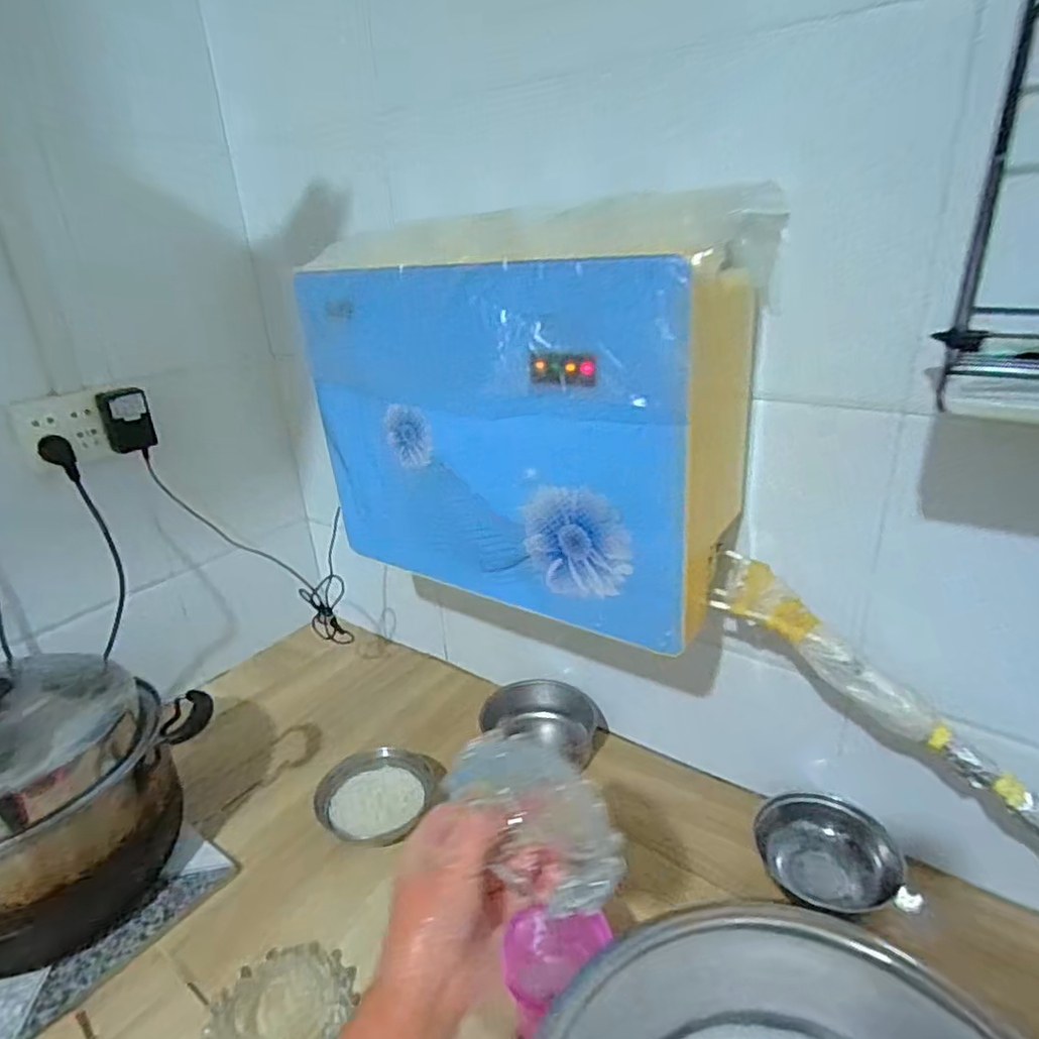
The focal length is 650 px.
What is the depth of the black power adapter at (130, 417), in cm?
86.0
